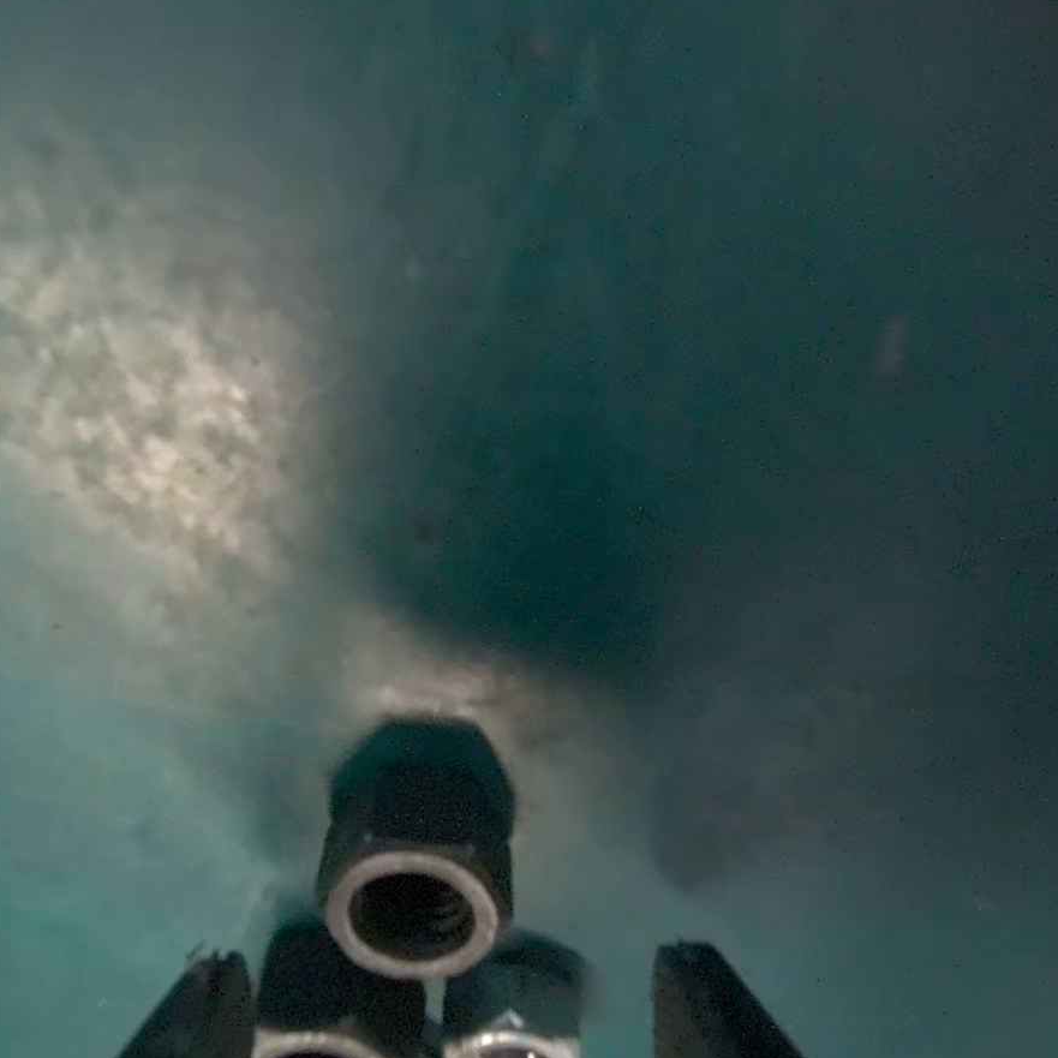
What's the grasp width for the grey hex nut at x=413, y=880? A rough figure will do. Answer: 0.02 m
